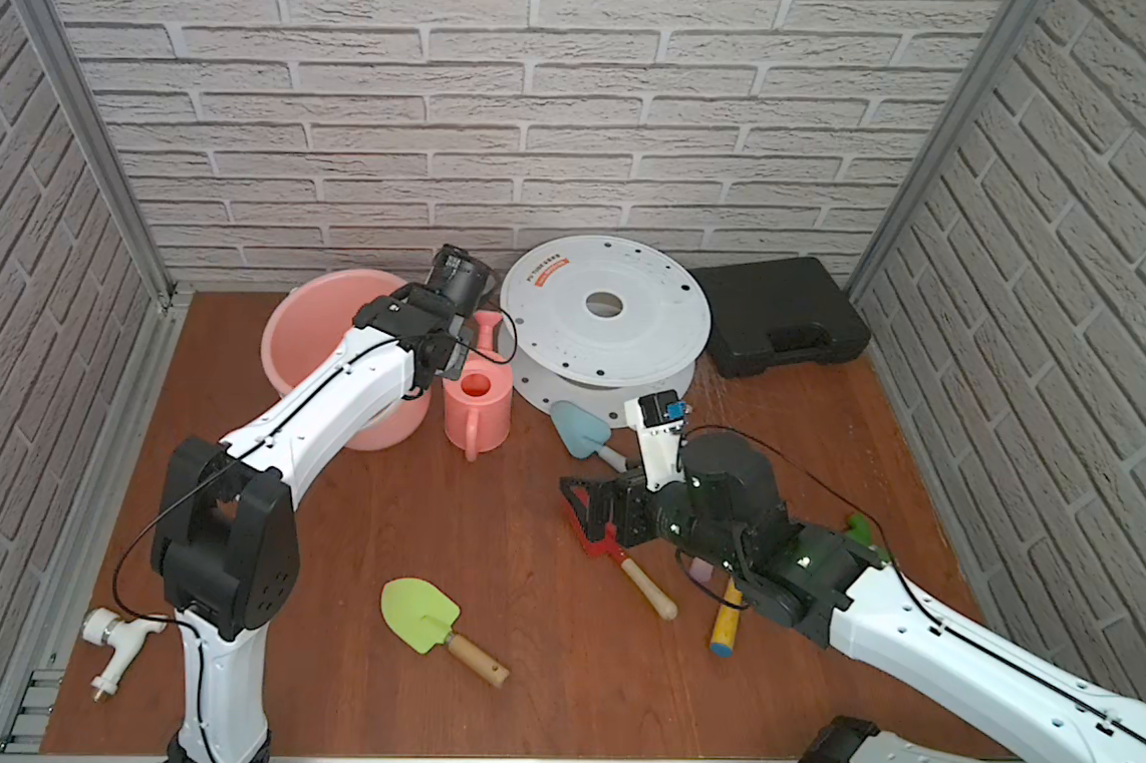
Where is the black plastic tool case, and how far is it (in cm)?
(771, 312), 111.0 cm
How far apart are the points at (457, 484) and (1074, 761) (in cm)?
69.4
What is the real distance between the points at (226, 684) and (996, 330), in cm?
98.5
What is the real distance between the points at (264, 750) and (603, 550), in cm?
46.3
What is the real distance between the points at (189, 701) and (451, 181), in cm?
77.3
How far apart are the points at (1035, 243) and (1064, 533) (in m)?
0.341
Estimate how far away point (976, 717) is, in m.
0.483
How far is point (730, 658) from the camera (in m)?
0.851
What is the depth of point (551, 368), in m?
0.995
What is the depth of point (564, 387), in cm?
108.2
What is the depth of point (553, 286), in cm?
109.8
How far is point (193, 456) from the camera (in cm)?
51.3
